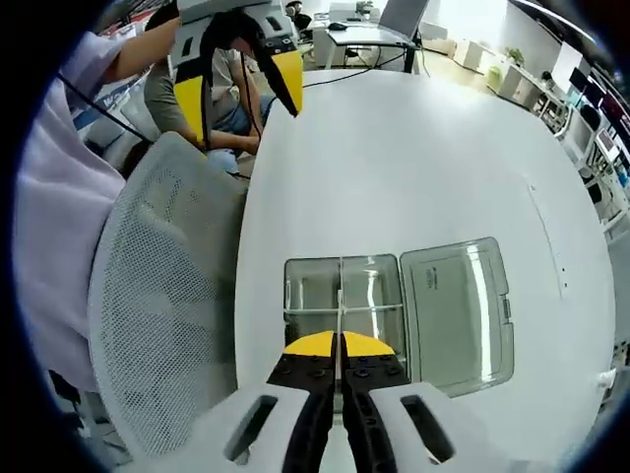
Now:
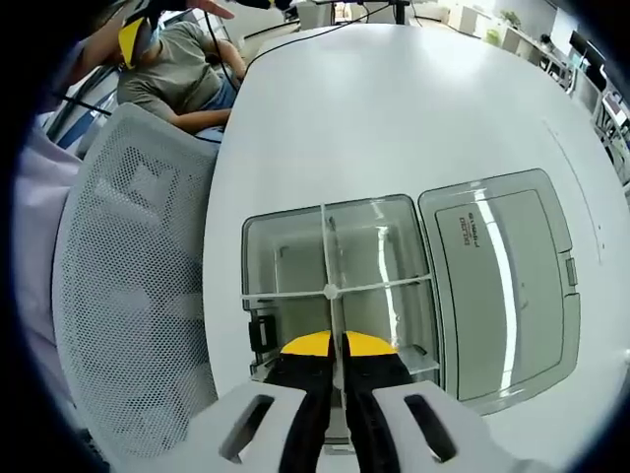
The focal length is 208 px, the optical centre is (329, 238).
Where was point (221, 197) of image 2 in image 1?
[253, 232]
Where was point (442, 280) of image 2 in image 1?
[411, 308]
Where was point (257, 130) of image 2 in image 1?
[283, 178]
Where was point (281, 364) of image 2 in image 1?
on the gripper
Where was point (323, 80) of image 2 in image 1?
[338, 136]
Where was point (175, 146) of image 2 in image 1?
[213, 180]
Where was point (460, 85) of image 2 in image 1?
[452, 147]
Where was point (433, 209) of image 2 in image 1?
[409, 263]
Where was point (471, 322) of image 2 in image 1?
[429, 336]
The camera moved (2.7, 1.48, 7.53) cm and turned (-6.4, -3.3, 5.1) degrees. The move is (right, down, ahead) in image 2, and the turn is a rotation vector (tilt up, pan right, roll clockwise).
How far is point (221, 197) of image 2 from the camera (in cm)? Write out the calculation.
Same point in image 1: (253, 232)
Lens distortion: too large to triangulate
Depth by eye ≈ 20.5 cm
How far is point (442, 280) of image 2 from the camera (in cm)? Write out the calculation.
Same point in image 1: (411, 308)
Lens distortion: too large to triangulate
Depth by eye ≈ 11.4 cm
